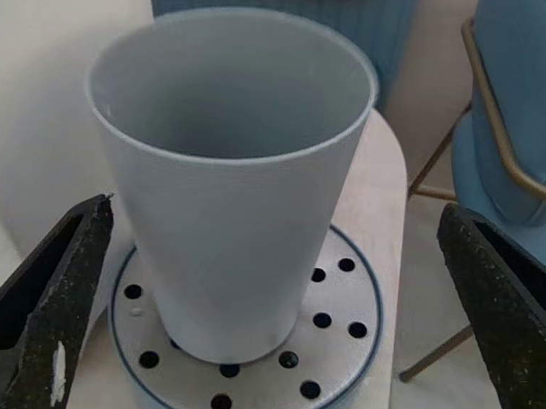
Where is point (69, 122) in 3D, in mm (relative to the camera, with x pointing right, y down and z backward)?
(-80, -32, -177)

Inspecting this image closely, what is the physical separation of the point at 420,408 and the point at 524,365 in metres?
1.031

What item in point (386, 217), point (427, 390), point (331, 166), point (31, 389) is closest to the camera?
point (31, 389)

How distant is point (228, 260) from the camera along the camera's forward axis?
138 millimetres

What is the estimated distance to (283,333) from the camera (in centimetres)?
19.8

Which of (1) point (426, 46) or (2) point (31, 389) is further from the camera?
(1) point (426, 46)

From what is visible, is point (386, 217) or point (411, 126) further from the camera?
point (411, 126)

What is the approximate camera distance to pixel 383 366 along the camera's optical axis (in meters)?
0.254

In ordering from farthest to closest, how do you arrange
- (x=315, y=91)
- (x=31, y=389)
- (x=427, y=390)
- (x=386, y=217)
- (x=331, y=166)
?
(x=427, y=390)
(x=386, y=217)
(x=315, y=91)
(x=331, y=166)
(x=31, y=389)

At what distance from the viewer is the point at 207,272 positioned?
0.472ft

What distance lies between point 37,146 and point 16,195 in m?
0.019

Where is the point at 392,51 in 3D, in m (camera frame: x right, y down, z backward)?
(0.267, -0.349, -1.118)

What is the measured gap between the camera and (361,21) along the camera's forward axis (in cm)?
106.6

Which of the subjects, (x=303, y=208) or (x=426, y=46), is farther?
(x=426, y=46)

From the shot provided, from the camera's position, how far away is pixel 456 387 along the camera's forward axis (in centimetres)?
103.4

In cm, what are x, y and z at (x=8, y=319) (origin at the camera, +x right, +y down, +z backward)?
(-5.0, 2.2, -8.3)

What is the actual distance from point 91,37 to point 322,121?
0.302ft

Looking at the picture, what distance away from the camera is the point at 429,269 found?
1248 millimetres

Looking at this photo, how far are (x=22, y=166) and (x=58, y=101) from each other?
27 mm

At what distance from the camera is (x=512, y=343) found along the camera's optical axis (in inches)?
3.73

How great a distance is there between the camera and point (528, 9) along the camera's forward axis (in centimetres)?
63.9

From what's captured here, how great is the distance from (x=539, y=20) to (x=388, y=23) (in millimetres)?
499

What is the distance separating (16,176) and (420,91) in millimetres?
1212
